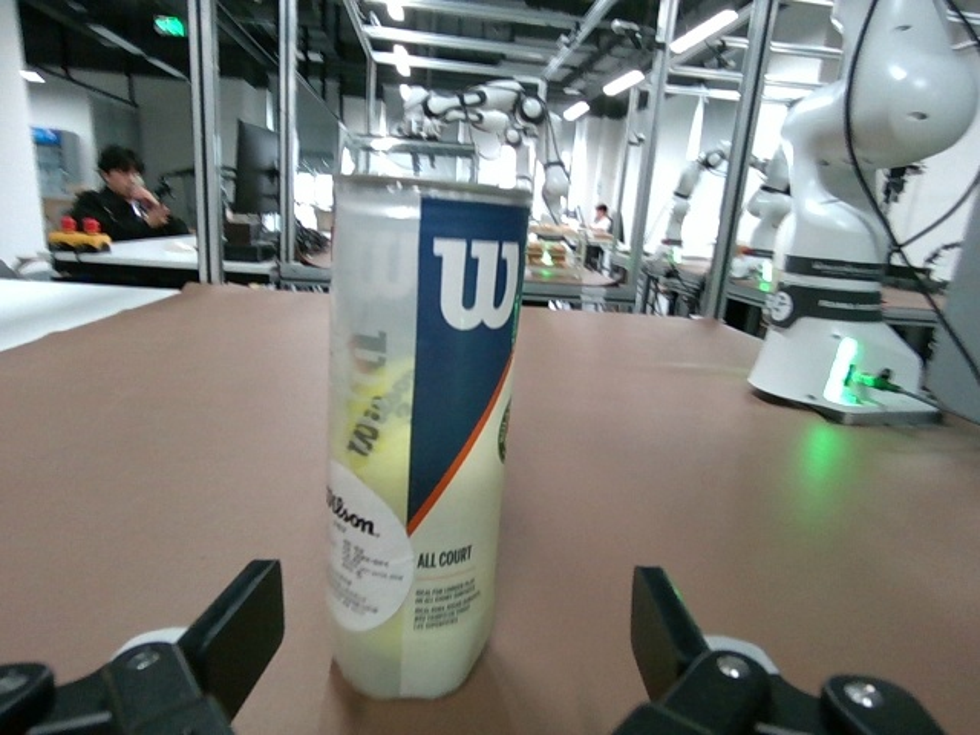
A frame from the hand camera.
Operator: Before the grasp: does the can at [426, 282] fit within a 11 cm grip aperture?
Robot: Yes.
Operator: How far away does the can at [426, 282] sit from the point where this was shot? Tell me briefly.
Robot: The distance from the camera to the can at [426, 282] is 20.1 cm.
